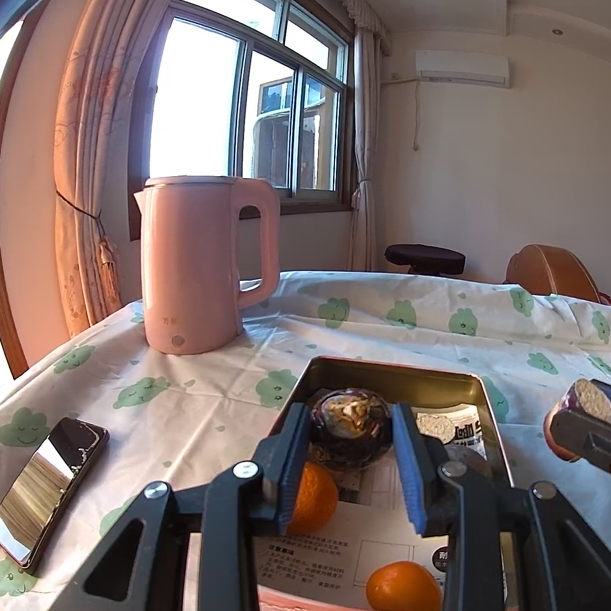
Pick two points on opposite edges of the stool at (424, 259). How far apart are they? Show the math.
Real span: about 57.3 cm
Opposite edges: (384, 255), (464, 264)
Apparent span = sqrt((464 - 384)^2 + (264 - 255)^2) = 81 px
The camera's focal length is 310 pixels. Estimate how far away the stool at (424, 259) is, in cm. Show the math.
Depth = focal length * real span / apparent span = 310 * 57.3 / 81 = 219.3 cm
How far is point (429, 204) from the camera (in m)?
2.334
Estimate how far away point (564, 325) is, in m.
0.411
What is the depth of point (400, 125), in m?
2.137
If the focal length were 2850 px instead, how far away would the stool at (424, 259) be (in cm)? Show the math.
Depth = focal length * real span / apparent span = 2850 * 57.3 / 81 = 2016.1 cm
